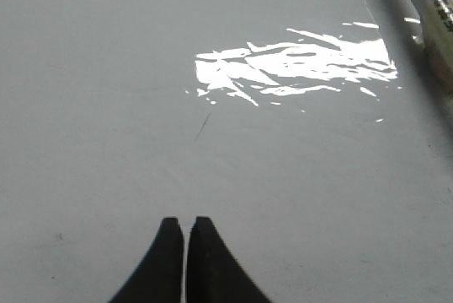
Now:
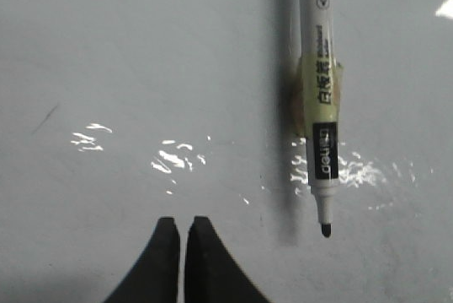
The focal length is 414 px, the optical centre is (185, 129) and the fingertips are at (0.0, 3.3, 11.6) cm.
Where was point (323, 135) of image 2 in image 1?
out of view
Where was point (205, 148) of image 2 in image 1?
[354, 128]
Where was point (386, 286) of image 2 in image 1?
out of view
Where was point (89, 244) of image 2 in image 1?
[268, 234]
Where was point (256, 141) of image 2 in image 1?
[408, 111]
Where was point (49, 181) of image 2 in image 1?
[217, 179]
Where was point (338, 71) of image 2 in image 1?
out of view
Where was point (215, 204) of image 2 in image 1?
[389, 181]
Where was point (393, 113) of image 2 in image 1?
out of view
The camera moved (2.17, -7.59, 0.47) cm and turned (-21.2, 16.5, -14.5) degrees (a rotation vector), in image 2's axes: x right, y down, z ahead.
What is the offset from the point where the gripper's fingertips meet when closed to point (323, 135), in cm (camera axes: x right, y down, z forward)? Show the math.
Match in image 1: out of view, so can't triangulate
Depth by eye ~ 20.0 cm
Right of the camera = (x - centre x) * depth / focal length = (323 - 185) * 20.0 / 414 = 6.7 cm
Down from the camera = (y - centre y) * depth / focal length = (135 - 129) * 20.0 / 414 = 0.3 cm
From the fingertips = (right, down, depth) - fingertips = (6.7, 0.3, 20.0) - (0.0, 3.3, 11.6) = (6.7, -3.0, 8.4) cm
Between the fingers? no
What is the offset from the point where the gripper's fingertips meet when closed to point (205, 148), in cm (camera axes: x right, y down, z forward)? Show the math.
Match in image 1: (354, 128)
Lens distortion: small
Without the rotation = (354, 128) rotated by (21.2, -16.5, 14.5) degrees = (246, 2)
Disparity in y = 2 - 148 = -146 px
Pixels from centre = 2 - 129 = -127 px
Depth = (focal length * move down - pixels from centre * move ahead) / disparity = (414 * (-7.59) - (-127) * 0.47) / (-146) = (-3142.26 - (-59.69)) / (-146) = -3082.57 / (-146) = 21.1 cm
Right of the camera = (x - centre x) * depth / focal length = (205 - 185) * 21.1 / 414 = 1.0 cm
Down from the camera = (y - centre y) * depth / focal length = (148 - 129) * 21.1 / 414 = 1.0 cm
From the fingertips = (right, down, depth) - fingertips = (1.0, 1.0, 21.1) - (0.0, 3.3, 11.6) = (1.0, -2.3, 9.5) cm
Between the fingers? no
